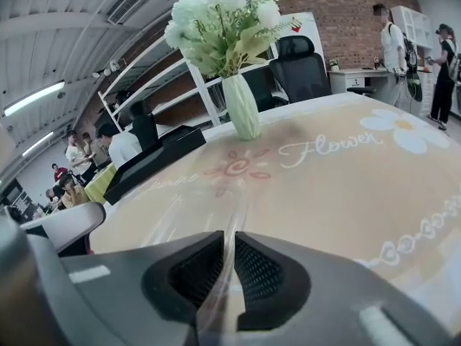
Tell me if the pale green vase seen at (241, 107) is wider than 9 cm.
no
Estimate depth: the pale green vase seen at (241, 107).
22.1 cm
